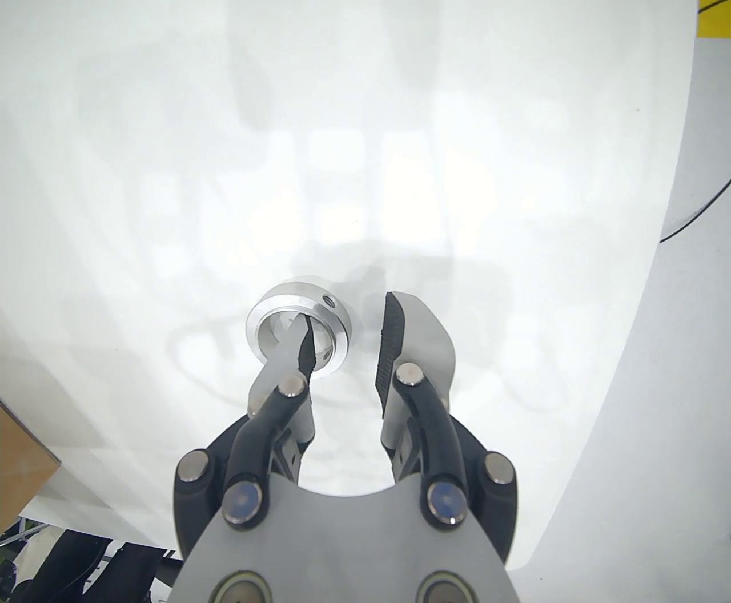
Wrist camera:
Tell me which of pixel (x=216, y=229) and pixel (x=262, y=27) is more distant from the lens. Use a full sentence. Answer: Between pixel (x=262, y=27) and pixel (x=216, y=229), the one that lies farther from the camera is pixel (x=216, y=229).
Which one is closer to the lens, pixel (x=289, y=436) or pixel (x=227, y=228), in this image? Use a full sentence. Answer: In this photo, of pixel (x=289, y=436) and pixel (x=227, y=228), the one closer to the camera is pixel (x=289, y=436).
distance pixel (x=227, y=228) and pixel (x=289, y=436)
No need to be exact. Use a full sentence. Answer: Measured in 3D, the distance from pixel (x=227, y=228) to pixel (x=289, y=436) is 87 mm.
Next: pixel (x=429, y=141) or pixel (x=518, y=361), which is closer to the camera? Use a full sentence. Answer: Comparing pixel (x=429, y=141) and pixel (x=518, y=361), the smaller distance from the camera belongs to pixel (x=429, y=141).
